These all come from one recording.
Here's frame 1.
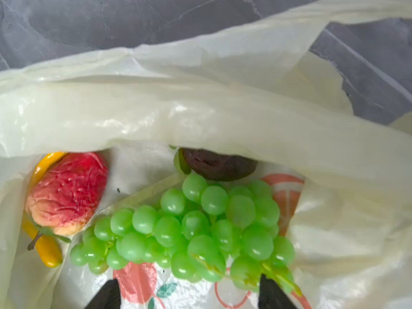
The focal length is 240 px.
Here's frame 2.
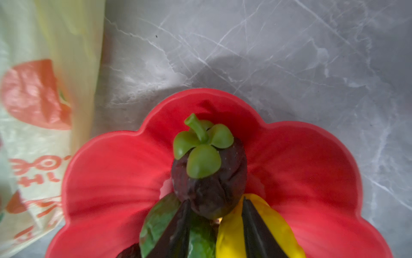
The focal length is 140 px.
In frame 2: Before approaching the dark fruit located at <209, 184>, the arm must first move 0.002 m left and 0.021 m up.
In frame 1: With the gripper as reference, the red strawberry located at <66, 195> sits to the left.
